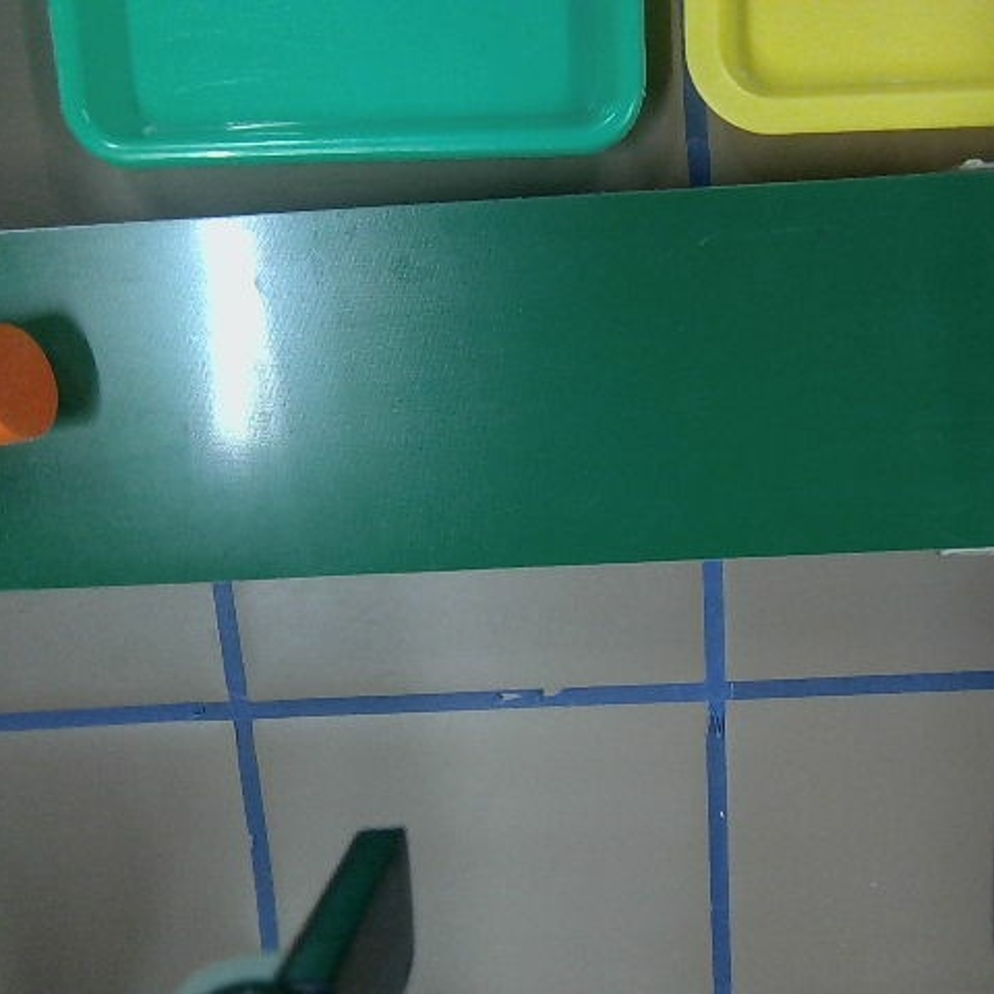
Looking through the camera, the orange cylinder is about 367 millimetres away.
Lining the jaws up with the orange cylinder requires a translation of 251 millimetres to the left and 83 millimetres up.
